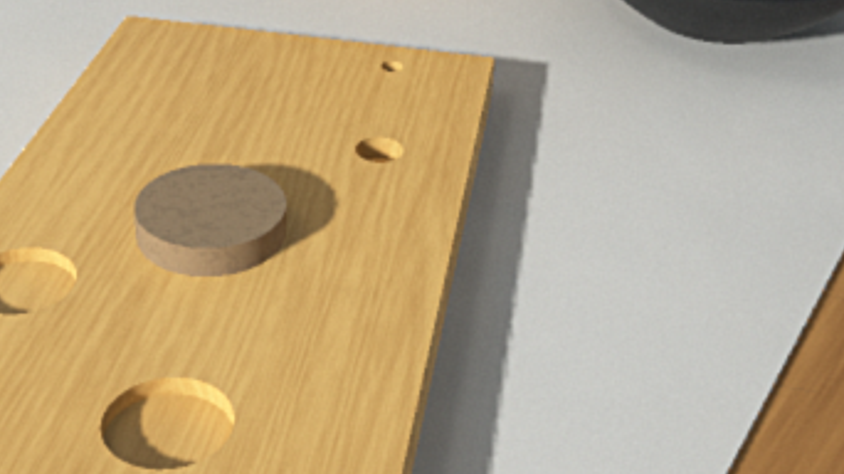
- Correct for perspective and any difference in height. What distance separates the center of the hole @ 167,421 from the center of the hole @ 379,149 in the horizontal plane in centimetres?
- Roughly 10.8 centimetres
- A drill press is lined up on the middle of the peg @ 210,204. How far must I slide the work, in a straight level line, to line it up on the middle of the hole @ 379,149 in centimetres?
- Roughly 5.4 centimetres
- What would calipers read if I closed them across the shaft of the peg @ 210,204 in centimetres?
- Roughly 3.4 centimetres
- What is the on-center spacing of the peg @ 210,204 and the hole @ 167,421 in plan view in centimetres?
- Roughly 6.2 centimetres
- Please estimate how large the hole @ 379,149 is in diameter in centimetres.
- Roughly 1.2 centimetres
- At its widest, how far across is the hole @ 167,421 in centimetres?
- Roughly 2.5 centimetres
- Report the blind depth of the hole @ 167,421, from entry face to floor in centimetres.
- Roughly 0.4 centimetres
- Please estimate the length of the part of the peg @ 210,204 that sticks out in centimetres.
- Roughly 0.8 centimetres
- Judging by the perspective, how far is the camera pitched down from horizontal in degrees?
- Roughly 36 degrees
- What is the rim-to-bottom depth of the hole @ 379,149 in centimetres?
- Roughly 0.6 centimetres
